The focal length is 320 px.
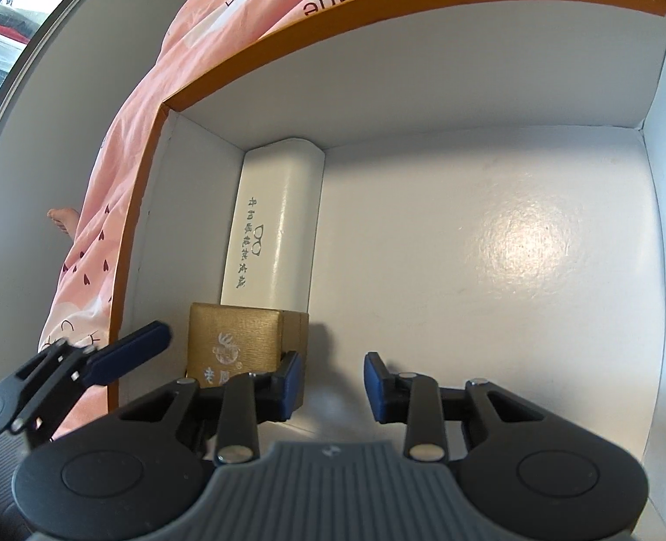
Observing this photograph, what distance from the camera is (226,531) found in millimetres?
34

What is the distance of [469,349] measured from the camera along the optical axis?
16.4 cm

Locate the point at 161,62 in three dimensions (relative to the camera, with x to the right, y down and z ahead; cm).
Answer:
(-24.5, -30.3, 35.1)

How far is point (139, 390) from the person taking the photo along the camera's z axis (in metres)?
0.16

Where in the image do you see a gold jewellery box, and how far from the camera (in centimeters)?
(233, 342), 14.3 centimeters

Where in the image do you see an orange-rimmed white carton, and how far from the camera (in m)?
(233, 72), 0.146 m

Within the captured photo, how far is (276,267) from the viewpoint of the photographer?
20.8cm

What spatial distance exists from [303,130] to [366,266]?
101mm

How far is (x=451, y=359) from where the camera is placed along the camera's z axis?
168 mm

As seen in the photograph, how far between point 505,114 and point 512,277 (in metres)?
0.09

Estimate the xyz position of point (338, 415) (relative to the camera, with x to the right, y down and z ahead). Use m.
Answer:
(0.004, 0.094, 0.196)

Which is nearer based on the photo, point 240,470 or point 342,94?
point 240,470

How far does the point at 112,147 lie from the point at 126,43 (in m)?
1.20

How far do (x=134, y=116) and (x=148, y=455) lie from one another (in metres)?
0.44

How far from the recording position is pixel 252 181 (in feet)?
0.75

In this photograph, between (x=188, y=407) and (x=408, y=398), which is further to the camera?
(x=408, y=398)

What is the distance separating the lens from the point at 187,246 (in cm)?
20.2

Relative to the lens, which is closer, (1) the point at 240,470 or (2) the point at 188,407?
(1) the point at 240,470

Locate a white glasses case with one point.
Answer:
(277, 233)

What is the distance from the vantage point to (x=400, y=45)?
0.12 m
